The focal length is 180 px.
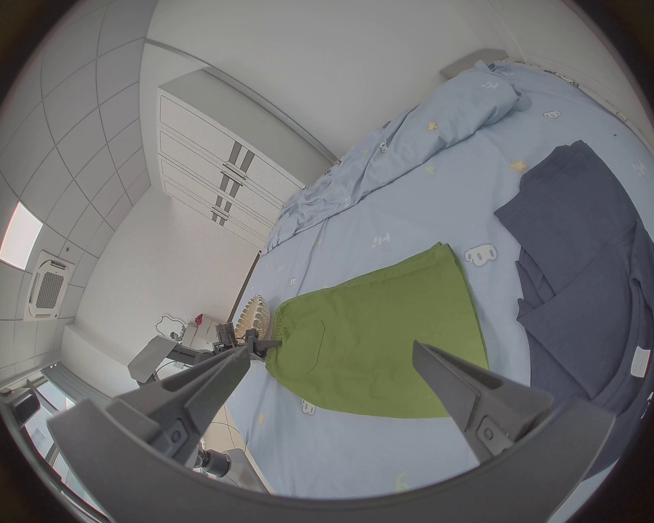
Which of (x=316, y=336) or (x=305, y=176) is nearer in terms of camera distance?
(x=316, y=336)

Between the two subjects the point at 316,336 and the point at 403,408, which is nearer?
the point at 403,408

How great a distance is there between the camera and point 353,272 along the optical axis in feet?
1.431

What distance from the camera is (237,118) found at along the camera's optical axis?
1.039m

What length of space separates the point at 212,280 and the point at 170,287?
0.801 meters

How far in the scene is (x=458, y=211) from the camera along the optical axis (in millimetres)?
278

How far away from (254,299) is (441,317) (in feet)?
2.347

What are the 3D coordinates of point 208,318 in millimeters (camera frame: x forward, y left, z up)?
(2856, 2211, -1056)

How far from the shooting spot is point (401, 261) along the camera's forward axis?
331 millimetres

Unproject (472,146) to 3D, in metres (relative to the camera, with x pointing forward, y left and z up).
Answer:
(0.300, -0.351, 0.279)

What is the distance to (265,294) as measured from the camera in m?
0.869

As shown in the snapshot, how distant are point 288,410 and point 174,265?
3.502m

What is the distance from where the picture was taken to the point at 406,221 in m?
0.376

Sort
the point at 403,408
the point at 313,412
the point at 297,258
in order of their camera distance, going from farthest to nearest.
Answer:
the point at 297,258
the point at 313,412
the point at 403,408

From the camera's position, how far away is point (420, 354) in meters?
0.081

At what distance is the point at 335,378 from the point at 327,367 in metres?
0.032

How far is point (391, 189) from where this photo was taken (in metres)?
0.484

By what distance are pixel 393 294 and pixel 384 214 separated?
241mm

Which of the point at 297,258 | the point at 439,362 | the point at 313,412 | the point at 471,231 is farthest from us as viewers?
the point at 297,258

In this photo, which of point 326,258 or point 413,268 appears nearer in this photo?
point 413,268

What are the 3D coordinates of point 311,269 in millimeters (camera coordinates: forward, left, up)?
(610, 51, -27)

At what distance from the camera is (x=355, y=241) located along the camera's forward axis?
49.4 cm

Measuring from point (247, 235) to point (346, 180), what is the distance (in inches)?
80.96
